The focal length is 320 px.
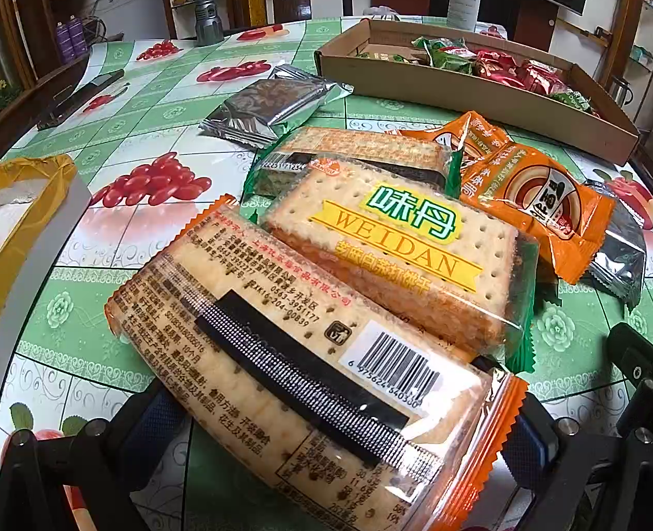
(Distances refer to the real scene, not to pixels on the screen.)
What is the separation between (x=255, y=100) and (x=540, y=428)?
22.8 centimetres

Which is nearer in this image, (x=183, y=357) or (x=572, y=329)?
(x=183, y=357)

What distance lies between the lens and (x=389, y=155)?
0.146 m

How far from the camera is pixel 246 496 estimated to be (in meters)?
0.085

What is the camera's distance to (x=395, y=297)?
0.095 m

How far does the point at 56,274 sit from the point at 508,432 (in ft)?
0.737

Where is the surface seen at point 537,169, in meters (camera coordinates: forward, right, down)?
(0.126, 0.103, -0.047)

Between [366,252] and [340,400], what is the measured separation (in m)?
0.046

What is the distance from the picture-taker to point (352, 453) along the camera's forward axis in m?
0.062

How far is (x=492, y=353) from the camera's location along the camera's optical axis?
0.283ft

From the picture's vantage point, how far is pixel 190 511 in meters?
0.079

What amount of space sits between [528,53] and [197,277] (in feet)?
1.502

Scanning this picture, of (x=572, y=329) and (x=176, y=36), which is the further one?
(x=176, y=36)

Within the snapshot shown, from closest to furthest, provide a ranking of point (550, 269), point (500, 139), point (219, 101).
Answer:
1. point (550, 269)
2. point (500, 139)
3. point (219, 101)

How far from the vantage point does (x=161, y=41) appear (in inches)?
16.67

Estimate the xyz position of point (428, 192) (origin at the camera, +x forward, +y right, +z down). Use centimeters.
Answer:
(11.3, 3.8, -2.7)

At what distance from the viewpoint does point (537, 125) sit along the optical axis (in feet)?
0.670

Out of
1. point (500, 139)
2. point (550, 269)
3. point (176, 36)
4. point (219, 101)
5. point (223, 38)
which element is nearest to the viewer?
point (550, 269)

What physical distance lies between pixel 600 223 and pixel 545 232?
0.039 meters

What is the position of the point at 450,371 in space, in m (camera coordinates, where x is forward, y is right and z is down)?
(0.073, 0.031, 0.027)

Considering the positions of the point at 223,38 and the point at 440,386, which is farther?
the point at 223,38

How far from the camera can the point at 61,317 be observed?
12.4 cm

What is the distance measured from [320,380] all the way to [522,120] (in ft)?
0.844
